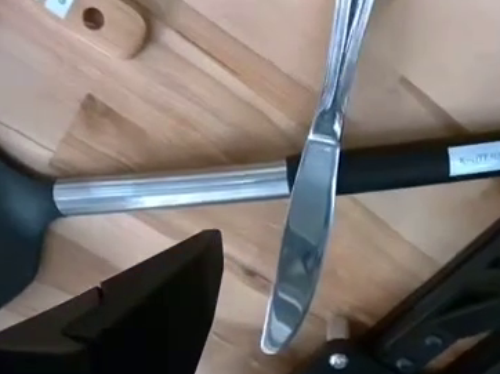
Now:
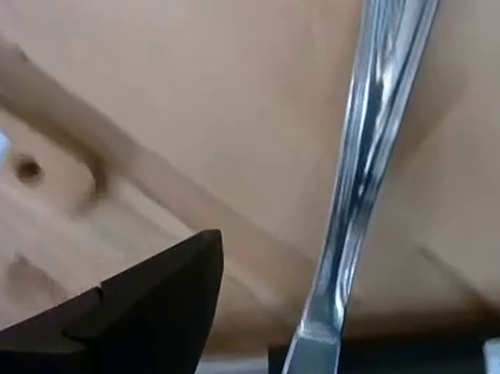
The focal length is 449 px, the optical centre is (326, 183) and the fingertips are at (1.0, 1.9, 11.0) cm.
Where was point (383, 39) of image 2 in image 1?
out of view
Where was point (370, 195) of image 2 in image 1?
[357, 45]
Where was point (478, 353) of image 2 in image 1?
[445, 157]
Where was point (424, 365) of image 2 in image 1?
[403, 167]
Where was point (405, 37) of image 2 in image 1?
out of view
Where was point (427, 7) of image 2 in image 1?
out of view
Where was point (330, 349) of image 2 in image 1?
[331, 159]
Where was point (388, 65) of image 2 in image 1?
out of view
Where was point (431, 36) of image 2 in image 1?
out of view
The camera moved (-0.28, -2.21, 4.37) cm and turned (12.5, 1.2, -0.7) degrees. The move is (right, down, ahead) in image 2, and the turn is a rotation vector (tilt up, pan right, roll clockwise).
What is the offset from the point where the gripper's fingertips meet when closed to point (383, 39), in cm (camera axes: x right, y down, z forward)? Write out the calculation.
Same point in image 1: out of view, so can't triangulate
Depth ≈ 12.1 cm
Right of the camera = (x - centre x) · depth / focal length = (383 - 326) · 12.1 / 449 = 1.5 cm
Down from the camera = (y - centre y) · depth / focal length = (39 - 183) · 12.1 / 449 = -3.9 cm
Offset = (right, down, depth) - fingertips = (1.5, -3.9, 12.1) - (1.0, 1.9, 11.0) = (0.5, -5.8, 1.1) cm
Between the fingers? no
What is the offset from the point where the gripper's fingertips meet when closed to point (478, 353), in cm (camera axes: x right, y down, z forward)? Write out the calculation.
Same point in image 1: (445, 157)
Lens distortion: small
Corrected for the turn = (445, 157) rotated by (-12.5, -1.2, 0.7) degrees = (436, 257)
Disparity in y = 257 - 353 = -96 px
Pixels from centre = 257 - 183 = 74 px
Depth = (focal length · move down - pixels from centre · move ahead) / disparity = (449 · (-2.21) - 74 · 4.37) / (-96) = (-992.29 - 323.38) / (-96) = -1315.67 / (-96) = 13.7 cm
Right of the camera = (x - centre x) · depth / focal length = (478 - 326) · 13.7 / 449 = 4.6 cm
Down from the camera = (y - centre y) · depth / focal length = (353 - 183) · 13.7 / 449 = 5.2 cm
Offset = (right, down, depth) - fingertips = (4.6, 5.2, 13.7) - (1.0, 1.9, 11.0) = (3.6, 3.3, 2.7) cm
Between the fingers? no
